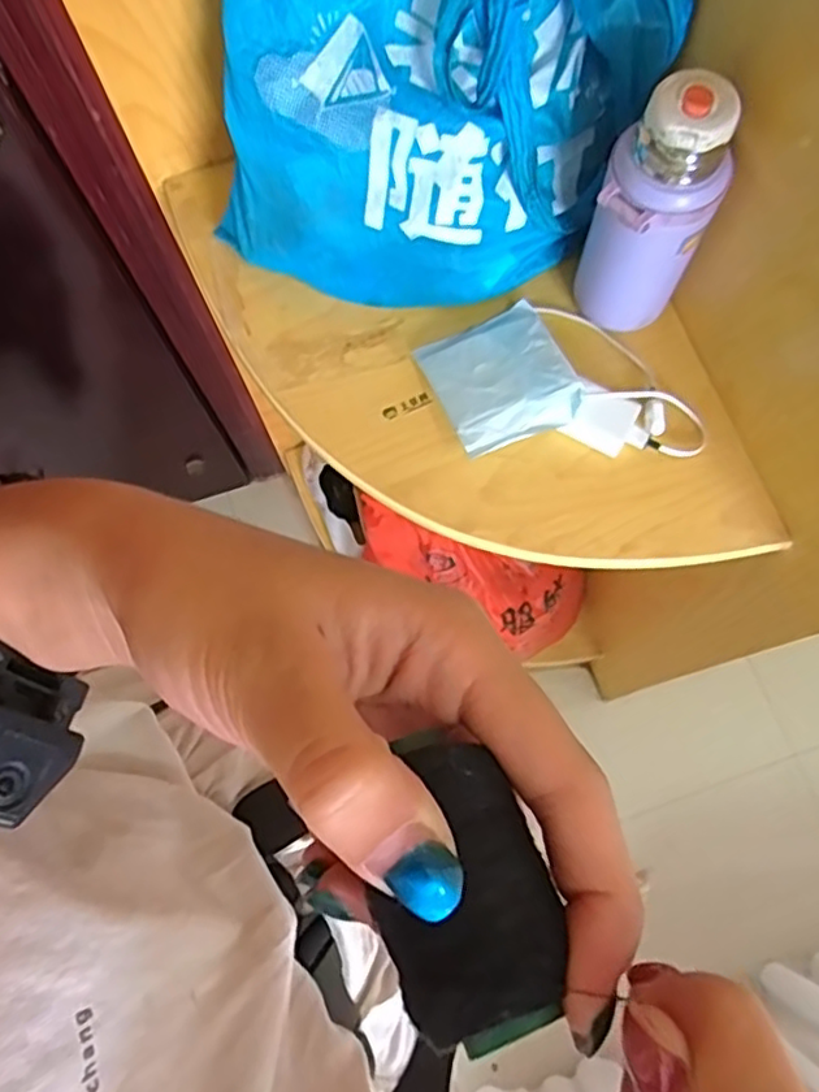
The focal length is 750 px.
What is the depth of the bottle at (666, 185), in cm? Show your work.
Endpoints: (718, 74), (593, 324)
True span ≈ 20.4 cm
Span in pixels = √((718 − 593)² + (324 − 74)²) = 280 px
Depth = focal length × true span ÷ span in pixels = 750 × 20.4 ÷ 280 = 54.6 cm
